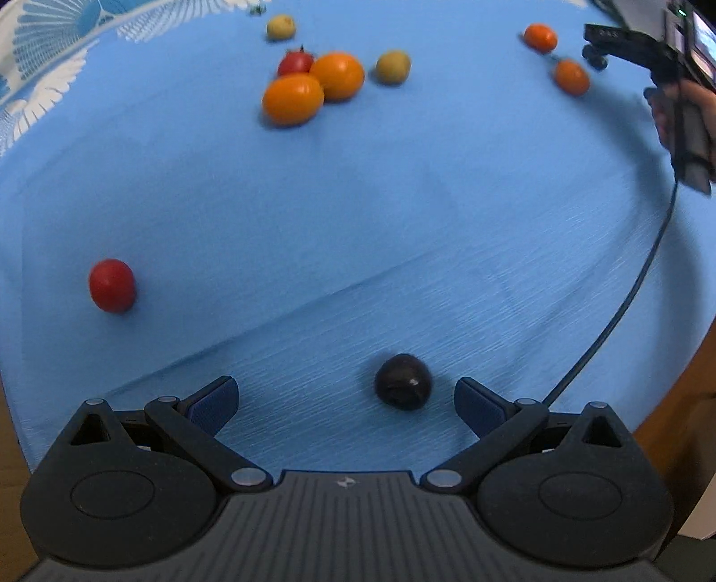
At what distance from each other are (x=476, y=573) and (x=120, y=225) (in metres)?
0.232

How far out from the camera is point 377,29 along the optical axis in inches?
8.98

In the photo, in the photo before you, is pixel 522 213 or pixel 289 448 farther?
pixel 522 213

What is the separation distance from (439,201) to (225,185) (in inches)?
4.92

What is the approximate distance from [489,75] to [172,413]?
311 mm

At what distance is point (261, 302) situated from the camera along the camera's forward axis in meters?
0.161

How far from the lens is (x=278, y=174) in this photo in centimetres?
18.2

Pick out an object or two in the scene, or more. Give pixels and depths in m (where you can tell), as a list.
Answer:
- red tomato (112, 285): 0.144 m
- dark plum (403, 382): 0.139 m
- blue cloth (358, 233): 0.172 m
- black cable (633, 292)

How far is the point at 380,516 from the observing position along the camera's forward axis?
0.049 meters

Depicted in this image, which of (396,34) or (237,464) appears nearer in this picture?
(237,464)

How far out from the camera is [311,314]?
0.159m

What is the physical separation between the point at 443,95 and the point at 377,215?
122mm

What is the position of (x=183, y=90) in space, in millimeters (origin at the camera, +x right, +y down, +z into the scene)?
(-132, -166, 202)

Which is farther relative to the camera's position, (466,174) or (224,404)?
(466,174)

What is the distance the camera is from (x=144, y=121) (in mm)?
194

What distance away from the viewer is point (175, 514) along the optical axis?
0.044m

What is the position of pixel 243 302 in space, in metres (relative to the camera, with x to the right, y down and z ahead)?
(-0.053, 0.001, 0.161)

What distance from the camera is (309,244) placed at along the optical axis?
0.557 feet
